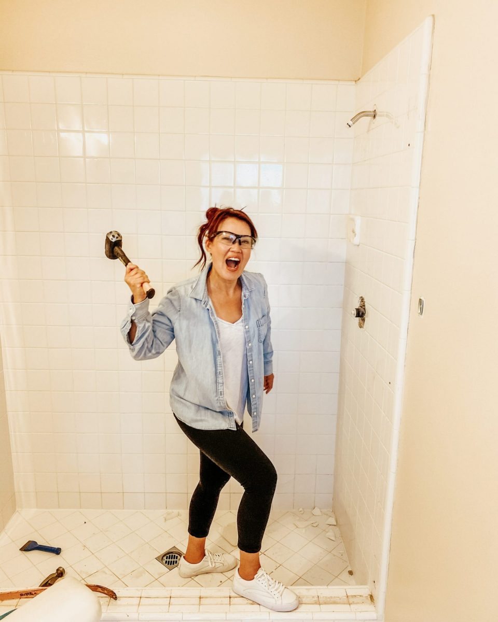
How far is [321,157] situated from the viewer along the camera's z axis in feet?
6.94

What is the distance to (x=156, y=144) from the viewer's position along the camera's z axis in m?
2.07

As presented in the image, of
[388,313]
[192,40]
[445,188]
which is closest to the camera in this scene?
[445,188]

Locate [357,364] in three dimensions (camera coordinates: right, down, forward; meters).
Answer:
(0.45, 0.22, 1.99)

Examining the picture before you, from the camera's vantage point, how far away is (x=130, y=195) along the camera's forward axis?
2.11 meters

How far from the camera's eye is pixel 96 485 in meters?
2.39

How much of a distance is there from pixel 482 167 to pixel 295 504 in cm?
194

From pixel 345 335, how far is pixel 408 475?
0.86m

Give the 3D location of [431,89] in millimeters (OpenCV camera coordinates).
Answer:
(486, -590, 1274)

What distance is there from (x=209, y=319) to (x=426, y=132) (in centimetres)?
88

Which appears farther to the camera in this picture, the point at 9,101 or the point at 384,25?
the point at 9,101

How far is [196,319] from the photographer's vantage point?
1.65 m

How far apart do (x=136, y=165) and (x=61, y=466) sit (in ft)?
4.93

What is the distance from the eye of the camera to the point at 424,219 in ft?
4.34

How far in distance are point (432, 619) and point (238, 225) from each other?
1.27 metres

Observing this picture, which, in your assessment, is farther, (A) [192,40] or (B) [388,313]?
(A) [192,40]

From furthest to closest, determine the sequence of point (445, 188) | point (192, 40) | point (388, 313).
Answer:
point (192, 40) → point (388, 313) → point (445, 188)

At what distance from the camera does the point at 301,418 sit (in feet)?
7.73

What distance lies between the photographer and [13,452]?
2.34m

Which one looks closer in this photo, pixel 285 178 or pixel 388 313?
pixel 388 313

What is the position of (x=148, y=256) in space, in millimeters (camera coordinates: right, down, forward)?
(-457, -245, 2164)

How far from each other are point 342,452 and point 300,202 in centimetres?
118

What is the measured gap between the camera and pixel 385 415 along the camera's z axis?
1601 mm
